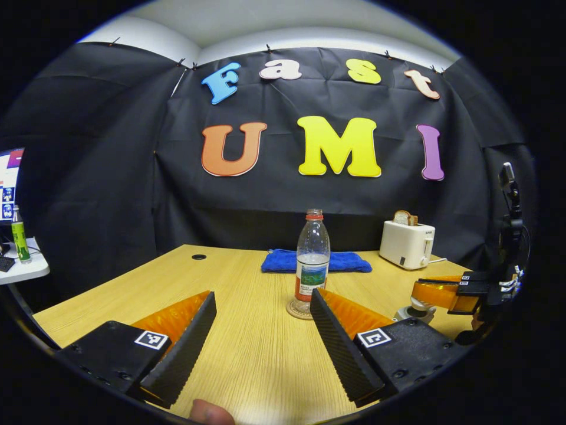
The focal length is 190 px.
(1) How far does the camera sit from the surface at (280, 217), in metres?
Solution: 0.720 metres
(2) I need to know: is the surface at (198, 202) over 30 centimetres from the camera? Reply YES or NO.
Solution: YES
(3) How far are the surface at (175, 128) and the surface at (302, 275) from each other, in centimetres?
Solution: 93.6 centimetres
